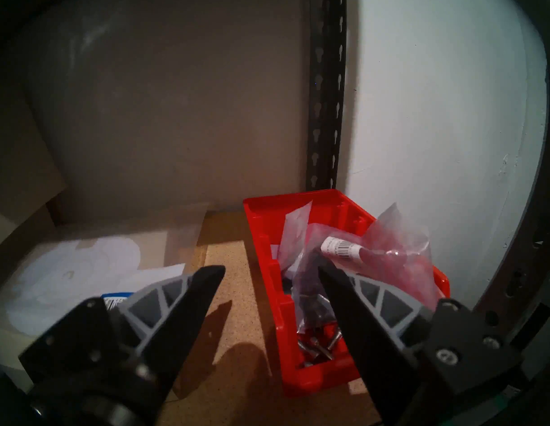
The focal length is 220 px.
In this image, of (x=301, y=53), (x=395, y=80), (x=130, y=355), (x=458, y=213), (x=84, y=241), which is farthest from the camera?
(x=458, y=213)

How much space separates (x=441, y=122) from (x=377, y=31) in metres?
0.223

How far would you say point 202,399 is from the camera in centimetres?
12.3

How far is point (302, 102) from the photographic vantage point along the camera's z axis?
0.322 meters

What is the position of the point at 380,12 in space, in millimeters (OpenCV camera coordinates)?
(166, -314, 277)

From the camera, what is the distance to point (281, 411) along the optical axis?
4.65 inches

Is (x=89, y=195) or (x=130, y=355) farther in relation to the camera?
(x=89, y=195)

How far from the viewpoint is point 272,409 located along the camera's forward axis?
119 millimetres

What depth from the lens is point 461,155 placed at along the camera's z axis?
43.5 centimetres

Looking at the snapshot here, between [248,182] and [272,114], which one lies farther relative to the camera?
[248,182]

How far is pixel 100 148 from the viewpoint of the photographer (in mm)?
286

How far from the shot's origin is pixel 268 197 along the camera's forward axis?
22.4 cm

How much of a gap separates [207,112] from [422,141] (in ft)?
1.312

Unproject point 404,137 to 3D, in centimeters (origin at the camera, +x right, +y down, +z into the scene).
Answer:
(24.5, -14.2, 38.8)

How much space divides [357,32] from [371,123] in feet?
0.483

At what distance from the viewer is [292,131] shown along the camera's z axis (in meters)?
0.339

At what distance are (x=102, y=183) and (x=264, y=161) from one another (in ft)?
0.851

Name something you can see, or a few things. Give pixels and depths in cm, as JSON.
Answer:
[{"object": "bin", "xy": [316, 375], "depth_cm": 10.2}]
